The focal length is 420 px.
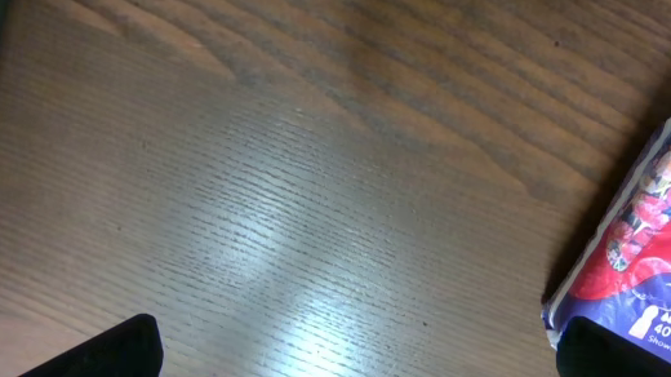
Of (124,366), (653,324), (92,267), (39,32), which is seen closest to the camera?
(124,366)

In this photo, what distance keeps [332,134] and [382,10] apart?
2.48 inches

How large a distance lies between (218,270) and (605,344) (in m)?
0.200

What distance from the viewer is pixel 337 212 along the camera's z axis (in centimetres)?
22.4

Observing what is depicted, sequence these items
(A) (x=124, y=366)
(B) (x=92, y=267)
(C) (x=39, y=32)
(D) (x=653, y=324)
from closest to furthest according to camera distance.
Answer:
(A) (x=124, y=366) → (D) (x=653, y=324) → (C) (x=39, y=32) → (B) (x=92, y=267)

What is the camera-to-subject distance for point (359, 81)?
205 mm

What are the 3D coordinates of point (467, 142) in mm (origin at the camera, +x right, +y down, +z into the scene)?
(67, -23, 208)

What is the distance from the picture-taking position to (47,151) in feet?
0.743

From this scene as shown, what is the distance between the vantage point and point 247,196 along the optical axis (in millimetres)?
225

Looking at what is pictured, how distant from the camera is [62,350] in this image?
261 mm

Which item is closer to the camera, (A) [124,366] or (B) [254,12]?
(A) [124,366]

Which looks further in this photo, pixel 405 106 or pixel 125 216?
pixel 125 216

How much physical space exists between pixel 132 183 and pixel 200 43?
0.274 feet

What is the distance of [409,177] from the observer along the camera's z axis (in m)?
0.216

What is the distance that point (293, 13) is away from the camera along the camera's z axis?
0.651 ft

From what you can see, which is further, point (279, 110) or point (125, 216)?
point (125, 216)

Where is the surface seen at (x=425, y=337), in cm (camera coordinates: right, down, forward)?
(5.2, 8.7, 24.1)

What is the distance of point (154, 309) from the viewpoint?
0.248 meters

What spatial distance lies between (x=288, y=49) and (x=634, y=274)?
0.606ft

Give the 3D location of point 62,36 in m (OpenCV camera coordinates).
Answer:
(-0.133, -0.074, 0.210)

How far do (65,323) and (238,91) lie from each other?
0.178 metres

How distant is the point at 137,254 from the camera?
0.240m

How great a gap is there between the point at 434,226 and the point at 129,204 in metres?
0.165
